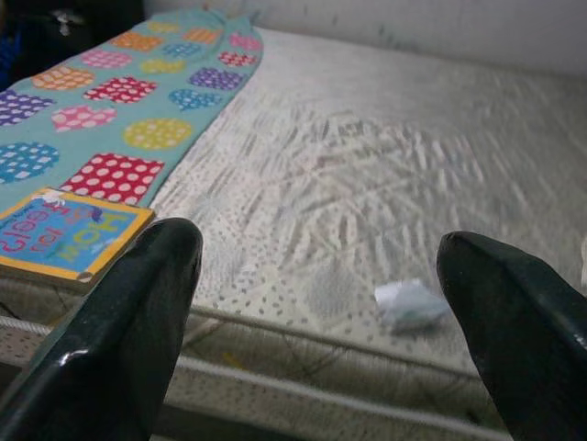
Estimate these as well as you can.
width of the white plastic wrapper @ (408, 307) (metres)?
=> Approx. 0.070 m
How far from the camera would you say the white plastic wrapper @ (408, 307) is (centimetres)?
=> Approx. 45.1 cm
